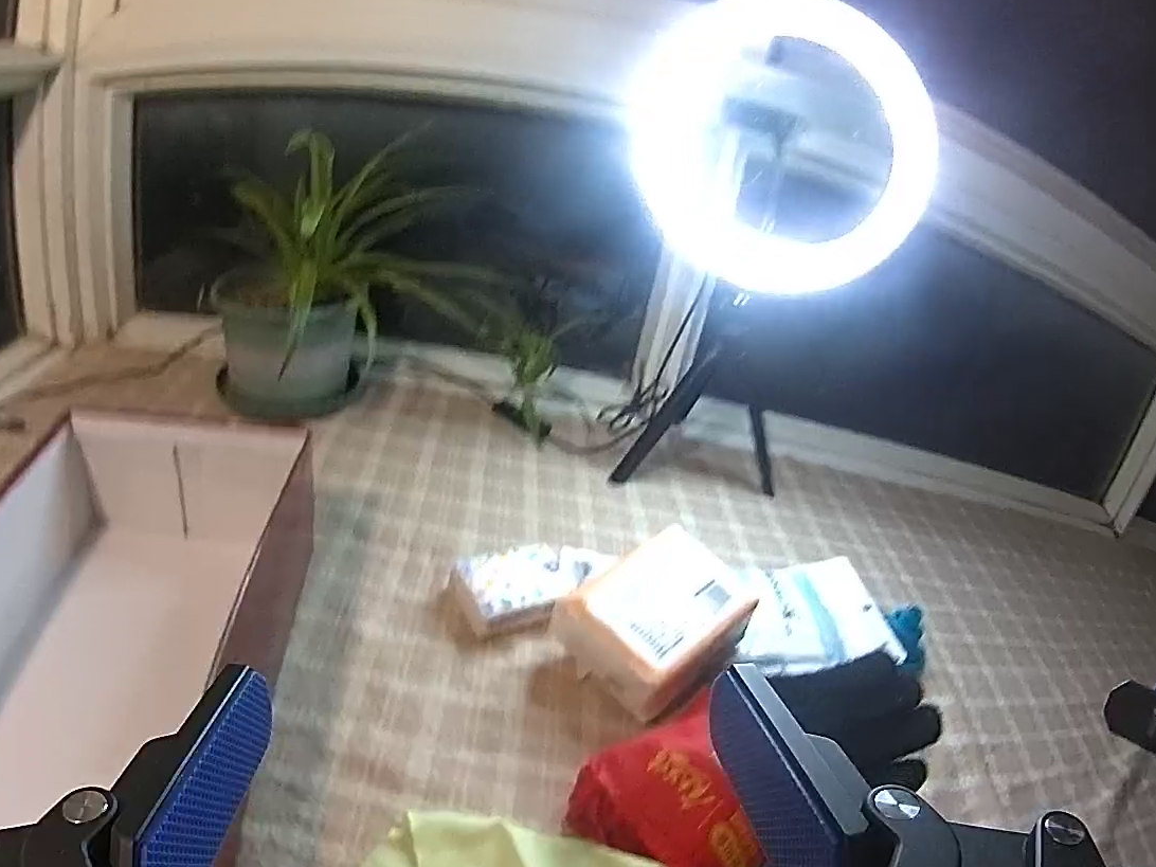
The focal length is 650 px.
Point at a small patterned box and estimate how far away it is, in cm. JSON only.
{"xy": [503, 586], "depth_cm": 42.8}
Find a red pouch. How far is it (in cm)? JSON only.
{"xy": [663, 796], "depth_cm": 28.8}
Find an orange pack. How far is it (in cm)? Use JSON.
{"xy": [651, 618], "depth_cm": 37.3}
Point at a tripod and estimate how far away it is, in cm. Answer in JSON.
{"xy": [777, 130], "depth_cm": 49.2}
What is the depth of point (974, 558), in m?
0.59
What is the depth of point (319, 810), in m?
0.30
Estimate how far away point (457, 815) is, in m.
0.31
